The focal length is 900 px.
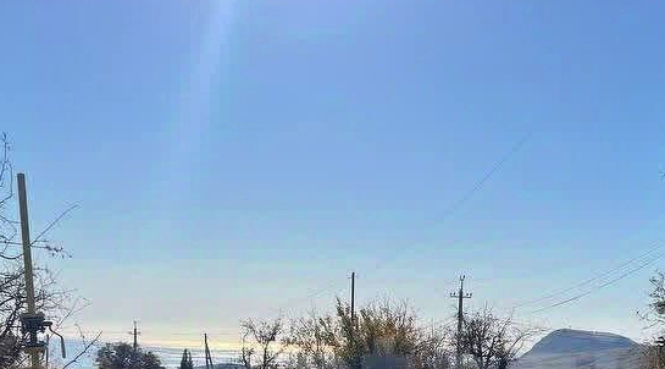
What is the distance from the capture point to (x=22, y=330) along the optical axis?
584 cm

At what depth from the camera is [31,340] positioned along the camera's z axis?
5616 mm

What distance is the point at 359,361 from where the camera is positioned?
31.4 meters

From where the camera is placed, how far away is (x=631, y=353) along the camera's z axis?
40.3 meters
